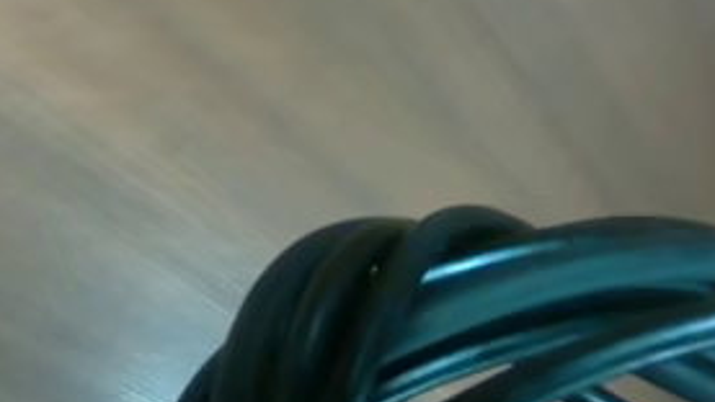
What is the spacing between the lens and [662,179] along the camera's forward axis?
1.724ft

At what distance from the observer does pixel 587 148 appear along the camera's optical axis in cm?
46.9

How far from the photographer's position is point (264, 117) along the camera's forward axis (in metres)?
0.32

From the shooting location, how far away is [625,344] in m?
0.08

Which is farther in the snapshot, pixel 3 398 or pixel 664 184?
pixel 664 184

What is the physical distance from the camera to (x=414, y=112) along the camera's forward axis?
0.37 meters

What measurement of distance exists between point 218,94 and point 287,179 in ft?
0.15

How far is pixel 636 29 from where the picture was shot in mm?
488

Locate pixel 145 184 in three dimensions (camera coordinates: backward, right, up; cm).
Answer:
(-28.1, -7.3, 0.6)

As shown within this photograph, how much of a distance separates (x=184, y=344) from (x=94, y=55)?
0.11 metres

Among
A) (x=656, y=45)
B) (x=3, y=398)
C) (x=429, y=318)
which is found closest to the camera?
(x=429, y=318)

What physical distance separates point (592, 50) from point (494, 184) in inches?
3.84

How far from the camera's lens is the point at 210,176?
11.84 inches

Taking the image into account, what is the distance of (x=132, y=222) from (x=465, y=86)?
178 millimetres

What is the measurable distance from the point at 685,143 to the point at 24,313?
1.365 feet

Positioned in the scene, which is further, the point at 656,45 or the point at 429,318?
the point at 656,45

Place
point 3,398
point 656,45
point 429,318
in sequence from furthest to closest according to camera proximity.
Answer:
point 656,45 > point 3,398 > point 429,318

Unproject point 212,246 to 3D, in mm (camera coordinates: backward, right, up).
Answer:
(-304, -53, -17)

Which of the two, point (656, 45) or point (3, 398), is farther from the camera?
point (656, 45)

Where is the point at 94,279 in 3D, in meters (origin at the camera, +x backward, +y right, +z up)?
(-0.270, -0.088, -0.026)

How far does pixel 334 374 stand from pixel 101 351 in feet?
0.74

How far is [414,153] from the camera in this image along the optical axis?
1.231 feet

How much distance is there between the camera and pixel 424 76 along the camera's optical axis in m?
0.38
